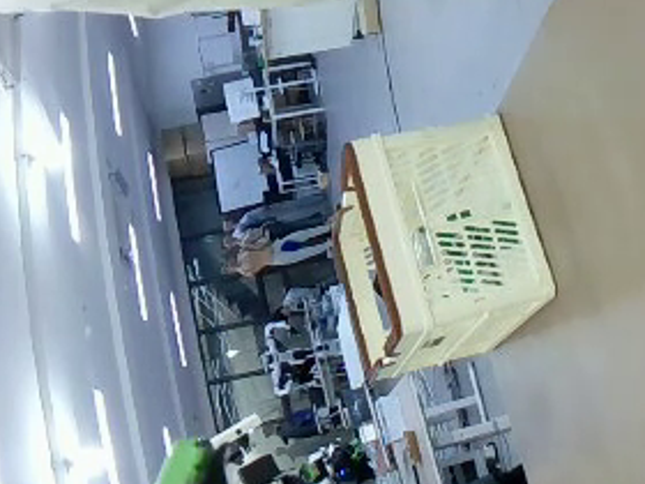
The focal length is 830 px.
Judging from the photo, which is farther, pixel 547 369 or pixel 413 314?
pixel 547 369

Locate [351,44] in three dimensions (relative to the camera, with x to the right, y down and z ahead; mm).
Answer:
(165, -1241, 5116)

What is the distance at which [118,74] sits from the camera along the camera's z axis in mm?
5124

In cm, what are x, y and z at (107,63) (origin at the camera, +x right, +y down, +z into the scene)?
(-140.5, -112.3, 511.8)

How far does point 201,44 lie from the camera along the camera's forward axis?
5242 millimetres

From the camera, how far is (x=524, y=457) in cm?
124.9

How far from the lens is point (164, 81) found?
16.981 ft

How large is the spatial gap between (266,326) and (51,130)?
1.79 meters

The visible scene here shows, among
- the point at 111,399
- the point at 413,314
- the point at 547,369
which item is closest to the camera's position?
the point at 413,314

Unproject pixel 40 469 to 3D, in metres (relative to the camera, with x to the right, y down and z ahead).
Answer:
(-1.414, 1.107, 3.833)

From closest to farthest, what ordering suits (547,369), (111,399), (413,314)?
(413,314)
(547,369)
(111,399)

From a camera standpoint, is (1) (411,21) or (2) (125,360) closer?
(1) (411,21)

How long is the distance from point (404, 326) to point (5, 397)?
324.8 cm

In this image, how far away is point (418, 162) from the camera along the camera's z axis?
3.303 ft

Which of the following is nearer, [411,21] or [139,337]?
[411,21]

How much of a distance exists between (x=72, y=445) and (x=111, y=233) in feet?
4.23

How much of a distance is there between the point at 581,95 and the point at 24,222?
173.43 inches

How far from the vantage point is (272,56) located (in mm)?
5035

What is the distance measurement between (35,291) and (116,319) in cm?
52.0

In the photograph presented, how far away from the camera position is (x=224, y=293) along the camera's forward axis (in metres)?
5.07

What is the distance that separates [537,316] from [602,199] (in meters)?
0.31

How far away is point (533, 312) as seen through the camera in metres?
1.05

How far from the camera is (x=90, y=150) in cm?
500.8
